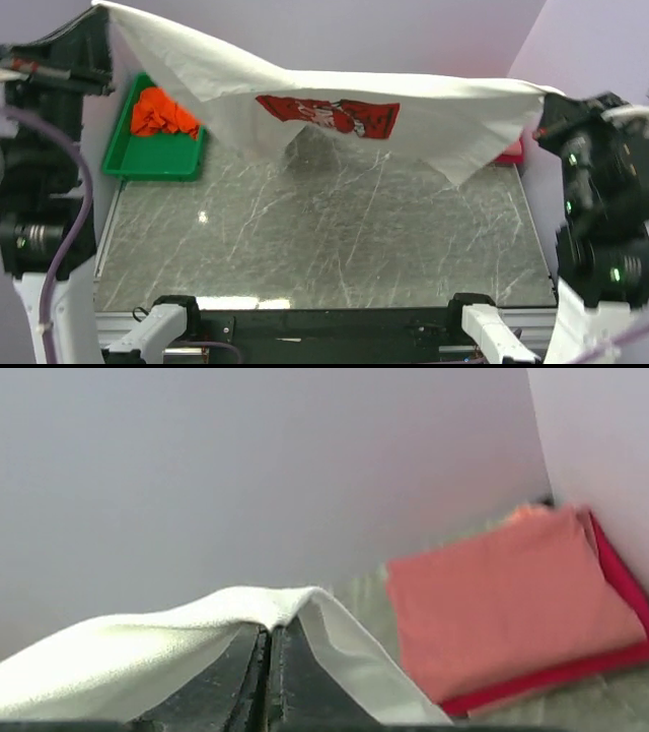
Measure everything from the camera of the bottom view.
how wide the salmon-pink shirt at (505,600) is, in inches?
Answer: 9.3
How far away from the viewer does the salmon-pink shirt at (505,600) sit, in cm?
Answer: 65.4
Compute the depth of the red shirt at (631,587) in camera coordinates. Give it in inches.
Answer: 24.3
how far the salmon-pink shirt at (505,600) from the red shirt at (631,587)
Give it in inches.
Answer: 5.2
